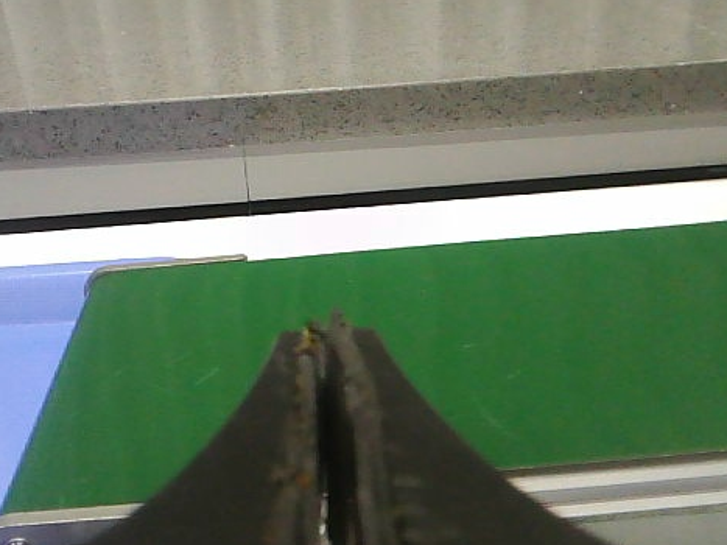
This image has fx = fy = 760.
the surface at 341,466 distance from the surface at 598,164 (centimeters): 53.8
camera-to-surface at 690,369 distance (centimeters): 30.2
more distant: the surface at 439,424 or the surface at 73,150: surface at 73,150
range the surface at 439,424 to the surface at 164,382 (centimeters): 23.3
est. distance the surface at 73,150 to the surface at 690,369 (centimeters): 41.2
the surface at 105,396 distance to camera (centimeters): 29.8
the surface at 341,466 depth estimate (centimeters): 9.6
